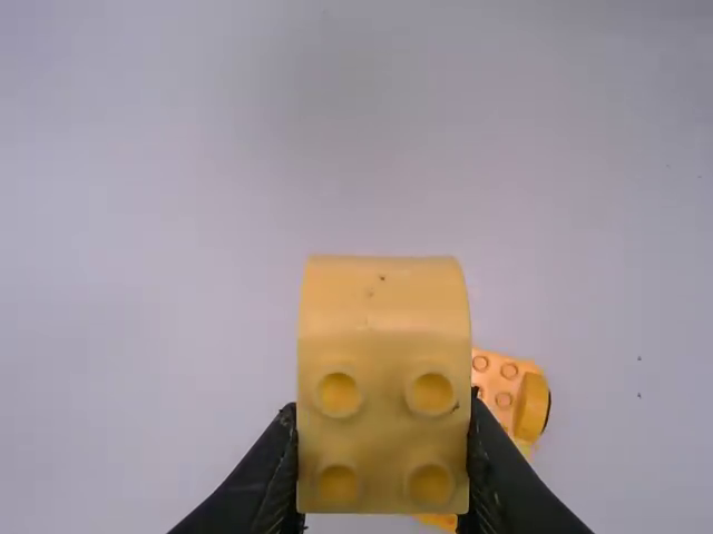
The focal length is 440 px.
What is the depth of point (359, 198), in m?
0.297
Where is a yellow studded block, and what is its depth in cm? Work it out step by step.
Pixel: (384, 361)
Edges: (299, 384), (469, 385)
Size in pixels = sqrt((469 - 299)^2 + (385 - 384)^2) = 170 px
True size ≈ 3.2 cm
Depth = focal length * true size / size in pixels = 440 * 3.2 / 170 = 8.3 cm
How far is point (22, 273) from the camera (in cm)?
31.1
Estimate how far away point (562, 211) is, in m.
0.279
